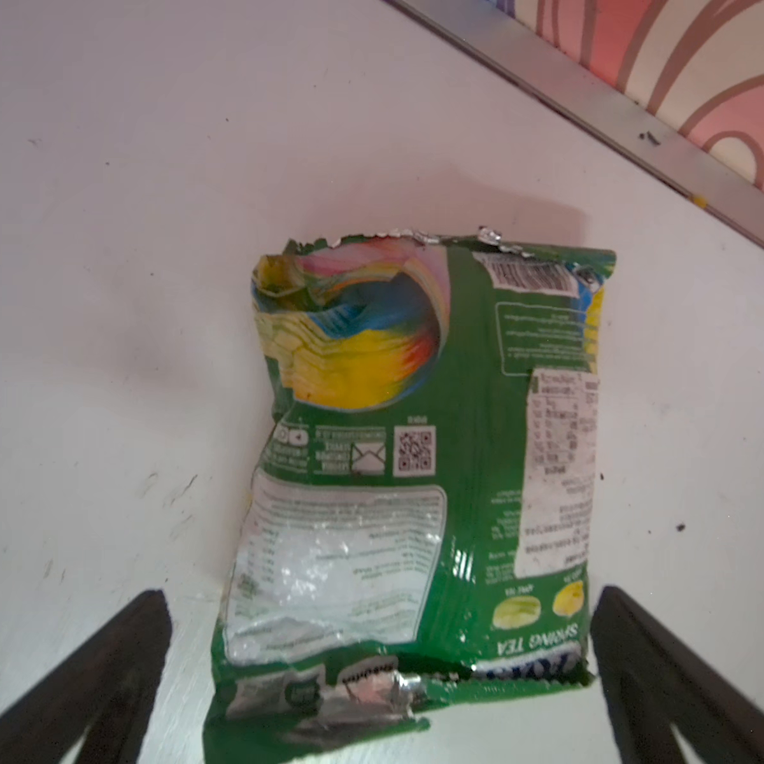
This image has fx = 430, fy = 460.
forward reach from the fingertips to the barcoded green pouch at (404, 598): 2.0 cm
side offset from the fingertips to the barcoded green pouch: 1.0 cm right
